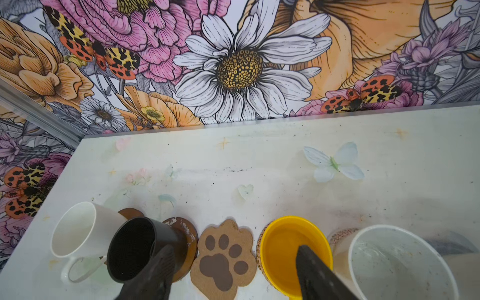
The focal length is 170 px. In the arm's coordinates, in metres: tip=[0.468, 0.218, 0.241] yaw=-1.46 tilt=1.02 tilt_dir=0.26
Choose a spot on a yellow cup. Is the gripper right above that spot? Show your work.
Yellow cup: pixel (275, 255)
Going straight down, the gripper lands at: (258, 260)
Gap right in the image ≈ 0.018 m
Gap up in the image ≈ 0.008 m
Image right, in the arm's axes = (cos(yaw), sin(yaw)) = (cos(-1.46), sin(-1.46)) = (0.111, -0.994)
Image up, in the arm's axes = (-sin(yaw), cos(yaw)) = (0.994, 0.111)
Move = gap right · image right + gap up · image up = 0.018 · (0.111, -0.994) + 0.008 · (0.994, 0.111) = (0.010, -0.017) m
Goal = tip + move = (0.468, 0.218) + (0.010, -0.017) = (0.478, 0.201) m
Length of the move = √(0.010² + (-0.017)²) = 0.01972 m
Lined up (within 0.02 m)? 0.01972 < 0.02, so yes
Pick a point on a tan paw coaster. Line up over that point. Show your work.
Tan paw coaster: pixel (224, 267)
Going straight down, the gripper lands at: (258, 260)
Gap right in the image ≈ -0.073 m
Gap up in the image ≈ -0.007 m
Image right, in the arm's axes = (cos(yaw), sin(yaw)) = (cos(-1.46), sin(-1.46)) = (0.111, -0.994)
Image up, in the arm's axes = (-sin(yaw), cos(yaw)) = (0.994, 0.111)
Move = gap right · image right + gap up · image up = -0.073 · (0.111, -0.994) + (-0.007) · (0.994, 0.111) = (-0.015, 0.072) m
Goal = tip + move = (0.468, 0.218) + (-0.015, 0.072) = (0.453, 0.290) m
Length of the move = √((-0.015)² + 0.072²) = 0.074 m
Already lined up (within 0.02 m)? 0.074 ≥ 0.02, so no
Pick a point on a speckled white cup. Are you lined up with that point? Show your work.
Speckled white cup: pixel (387, 265)
Going straight down, the gripper lands at: (258, 260)
Gap right in the image ≈ 0.173 m
Gap up in the image ≈ -0.005 m
Image right, in the arm's axes = (cos(yaw), sin(yaw)) = (cos(-1.46), sin(-1.46)) = (0.111, -0.994)
Image up, in the arm's axes = (-sin(yaw), cos(yaw)) = (0.994, 0.111)
Move = gap right · image right + gap up · image up = 0.173 · (0.111, -0.994) + (-0.005) · (0.994, 0.111) = (0.014, -0.173) m
Goal = tip + move = (0.468, 0.218) + (0.014, -0.173) = (0.482, 0.045) m
Length of the move = √(0.014² + (-0.173)²) = 0.174 m
Lined up (within 0.02 m)? 0.174 ≥ 0.02, so no
